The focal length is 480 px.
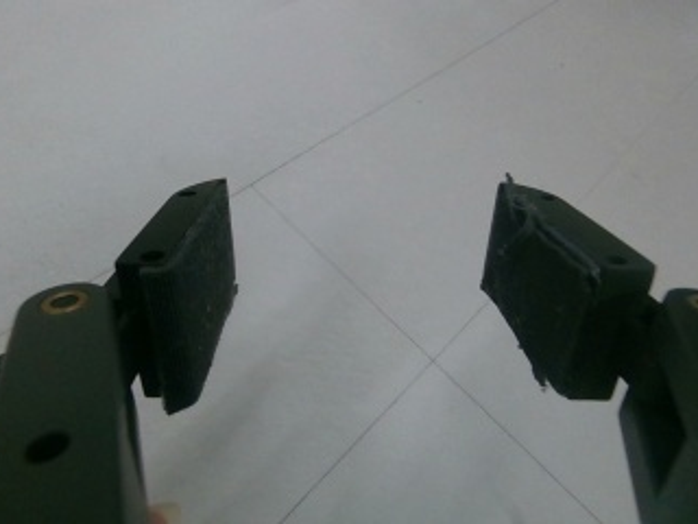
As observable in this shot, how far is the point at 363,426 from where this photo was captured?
0.466 ft

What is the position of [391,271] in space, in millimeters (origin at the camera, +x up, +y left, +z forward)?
(-4, -15, 173)

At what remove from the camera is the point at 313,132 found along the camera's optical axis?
0.662ft

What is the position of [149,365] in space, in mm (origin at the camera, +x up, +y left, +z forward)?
(-19, 36, 83)

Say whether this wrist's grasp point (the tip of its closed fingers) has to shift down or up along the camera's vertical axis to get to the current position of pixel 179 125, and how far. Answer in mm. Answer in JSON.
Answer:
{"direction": "up", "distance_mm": 51}

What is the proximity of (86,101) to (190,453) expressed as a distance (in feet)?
0.48

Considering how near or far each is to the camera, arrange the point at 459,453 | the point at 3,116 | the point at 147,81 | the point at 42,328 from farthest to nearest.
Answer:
the point at 147,81
the point at 3,116
the point at 459,453
the point at 42,328

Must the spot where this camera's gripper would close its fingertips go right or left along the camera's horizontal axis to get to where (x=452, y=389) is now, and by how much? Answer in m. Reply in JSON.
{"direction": "right", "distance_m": 0.033}

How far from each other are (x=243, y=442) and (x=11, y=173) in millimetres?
126

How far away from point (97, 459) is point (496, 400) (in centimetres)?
13.0

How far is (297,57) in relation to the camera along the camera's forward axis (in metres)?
0.23

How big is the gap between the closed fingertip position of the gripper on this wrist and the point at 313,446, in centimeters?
6.5

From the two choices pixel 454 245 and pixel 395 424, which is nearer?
pixel 395 424

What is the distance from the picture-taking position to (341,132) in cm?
20.5

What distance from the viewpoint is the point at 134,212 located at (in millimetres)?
164

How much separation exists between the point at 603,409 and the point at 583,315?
0.10 metres

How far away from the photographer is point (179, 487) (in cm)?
12.4

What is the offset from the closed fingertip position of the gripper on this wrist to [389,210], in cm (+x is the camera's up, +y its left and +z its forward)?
(1.6, -1.6, 8.0)

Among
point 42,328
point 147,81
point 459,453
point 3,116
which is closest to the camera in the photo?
point 42,328

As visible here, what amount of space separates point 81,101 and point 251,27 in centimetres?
9.1

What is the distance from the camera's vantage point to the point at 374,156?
201 millimetres

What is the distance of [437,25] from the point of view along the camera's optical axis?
0.851 feet

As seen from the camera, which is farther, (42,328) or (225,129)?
(225,129)

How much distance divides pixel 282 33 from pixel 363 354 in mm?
168

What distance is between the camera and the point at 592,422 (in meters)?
0.16

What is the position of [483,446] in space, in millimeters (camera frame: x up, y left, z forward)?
(-56, -41, 146)

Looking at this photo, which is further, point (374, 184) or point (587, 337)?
point (374, 184)
